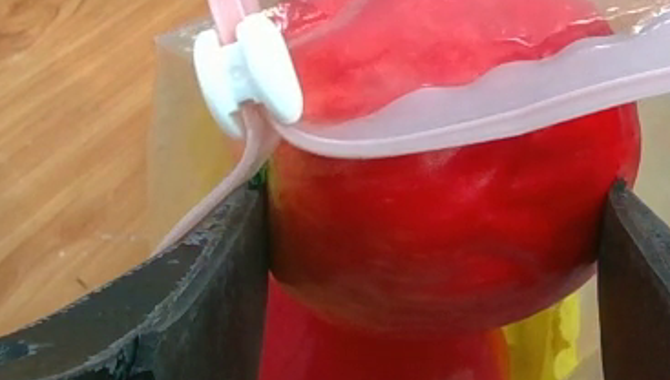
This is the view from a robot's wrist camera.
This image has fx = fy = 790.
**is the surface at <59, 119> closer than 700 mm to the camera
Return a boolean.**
True

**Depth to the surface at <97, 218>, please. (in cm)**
38.7

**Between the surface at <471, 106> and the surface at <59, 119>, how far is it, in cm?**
33.5

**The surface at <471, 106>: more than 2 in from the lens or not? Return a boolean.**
True

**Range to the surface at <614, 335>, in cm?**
12.2

